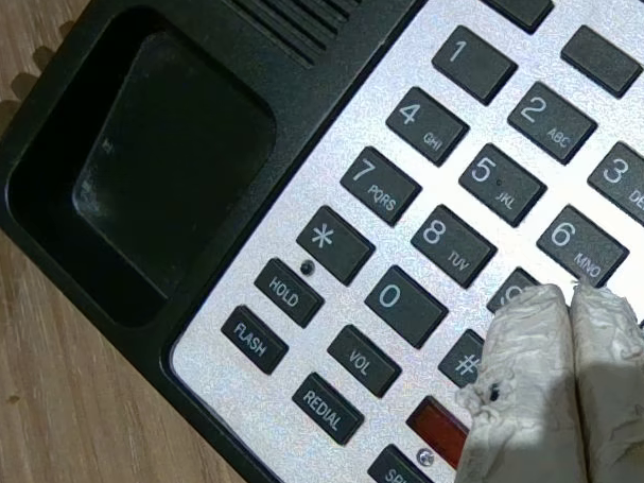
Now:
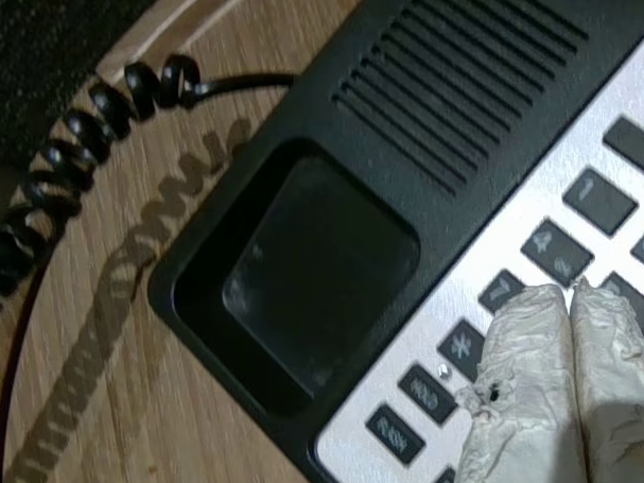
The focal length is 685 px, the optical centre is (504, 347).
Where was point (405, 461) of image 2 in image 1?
[267, 368]
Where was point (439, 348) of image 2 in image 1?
[298, 239]
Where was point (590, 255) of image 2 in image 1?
[464, 126]
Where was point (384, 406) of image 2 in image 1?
[242, 307]
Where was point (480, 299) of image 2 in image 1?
[342, 182]
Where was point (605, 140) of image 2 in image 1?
out of view
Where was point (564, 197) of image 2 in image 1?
[434, 61]
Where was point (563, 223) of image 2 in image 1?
[434, 91]
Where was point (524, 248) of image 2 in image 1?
[390, 122]
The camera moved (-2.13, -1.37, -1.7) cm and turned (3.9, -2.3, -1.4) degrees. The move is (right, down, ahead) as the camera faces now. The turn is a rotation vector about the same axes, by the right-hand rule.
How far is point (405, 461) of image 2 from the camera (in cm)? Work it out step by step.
Match in image 1: (267, 368)
Lens distortion: small
With the camera's turn undone = (267, 368) rotated by (-3.9, 2.3, 1.4) degrees = (295, 409)
Disparity in x = 295 - 405 = -110 px
Pixels from centre = 295 - 504 = -209 px
Depth = (focal length · move right - pixels from centre · move ahead) / disparity = (685 · (-2.13) - (-209) · (-1.7)) / (-110) = (-1459.05 - 355.3) / (-110) = -1814.35 / (-110) = 16.5 cm
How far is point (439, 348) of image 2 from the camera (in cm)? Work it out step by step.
Match in image 1: (298, 239)
Lens distortion: small
With the camera's turn undone = (298, 239) rotated by (-3.9, 2.3, 1.4) degrees = (331, 283)
Disparity in x = 331 - 439 = -108 px
Pixels from centre = 331 - 504 = -173 px
Depth = (focal length · move right - pixels from centre · move ahead) / disparity = (685 · (-2.13) - (-173) · (-1.7)) / (-108) = (-1459.05 - 294.1) / (-108) = -1753.15 / (-108) = 16.2 cm
